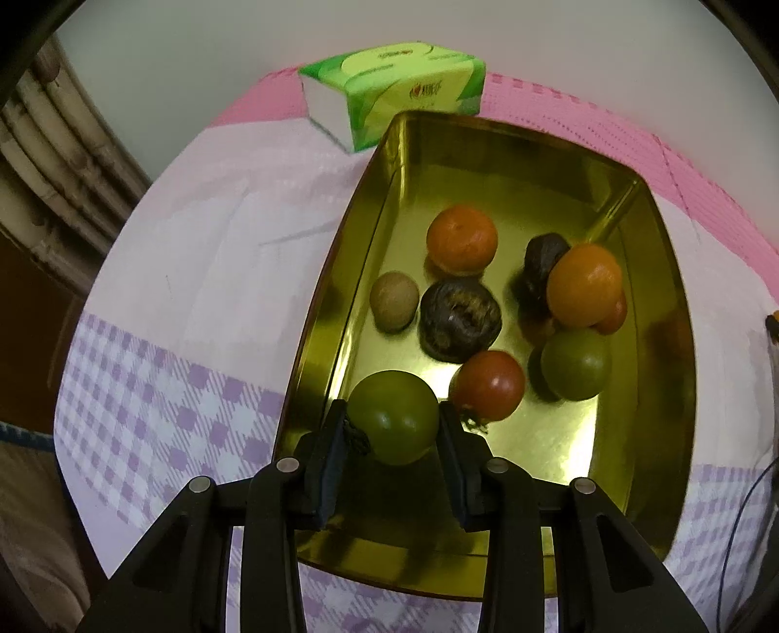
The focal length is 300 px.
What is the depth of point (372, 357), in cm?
14.8
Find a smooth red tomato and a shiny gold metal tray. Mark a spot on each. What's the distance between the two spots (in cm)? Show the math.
Smooth red tomato: pixel (488, 385), depth ≈ 11.4 cm
Shiny gold metal tray: pixel (393, 532), depth ≈ 11.7 cm
Gap across the image ≈ 8.2 cm
Depth gap = 11.7 - 11.4 = 0.3 cm
Straight-line distance = √(gap across the image² + depth gap²) = √(8.2² + 0.3²) = 8.2 cm
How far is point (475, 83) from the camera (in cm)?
18.5
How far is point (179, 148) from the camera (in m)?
0.52
